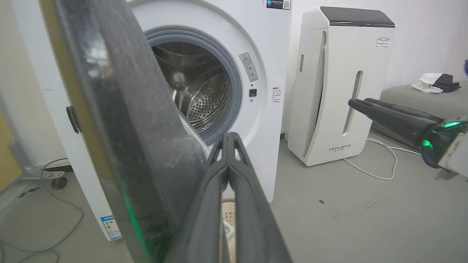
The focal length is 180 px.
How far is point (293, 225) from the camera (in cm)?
65.6
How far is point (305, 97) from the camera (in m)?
0.882
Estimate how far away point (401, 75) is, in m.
1.231
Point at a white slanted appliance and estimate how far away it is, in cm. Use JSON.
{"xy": [340, 91], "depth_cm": 78.2}
